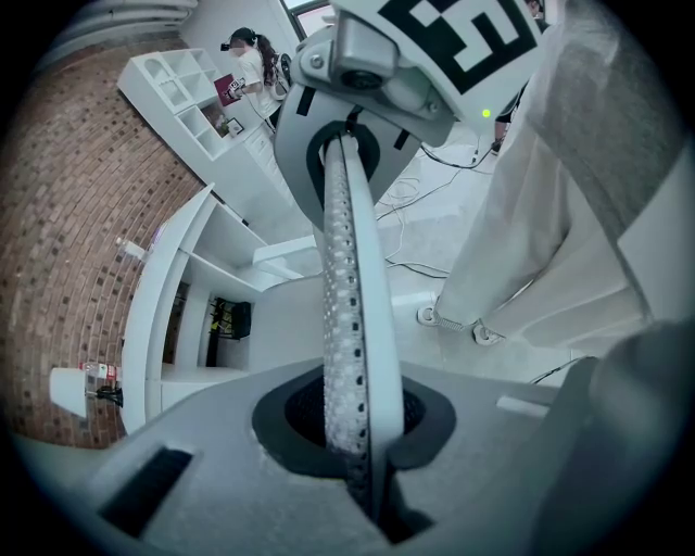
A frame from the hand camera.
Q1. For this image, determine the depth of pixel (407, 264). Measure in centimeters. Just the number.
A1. 93.2

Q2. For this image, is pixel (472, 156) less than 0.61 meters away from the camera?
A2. No.

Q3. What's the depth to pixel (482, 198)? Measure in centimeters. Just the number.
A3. 97.1

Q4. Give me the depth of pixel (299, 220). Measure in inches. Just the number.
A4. 55.3

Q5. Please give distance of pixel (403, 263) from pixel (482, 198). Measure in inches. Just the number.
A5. 34.1

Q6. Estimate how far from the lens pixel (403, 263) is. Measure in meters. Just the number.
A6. 0.943

